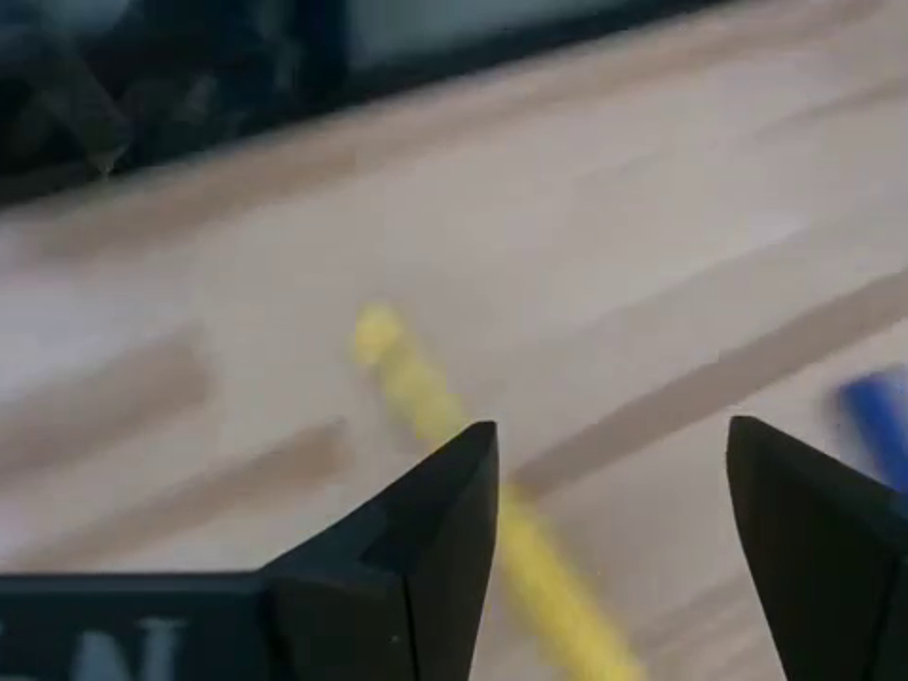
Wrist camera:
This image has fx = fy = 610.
- the yellow pencil-like stick up/down from approach axis (gripper frame): Down 8cm.
- viewer distance to the yellow pencil-like stick: 17cm.
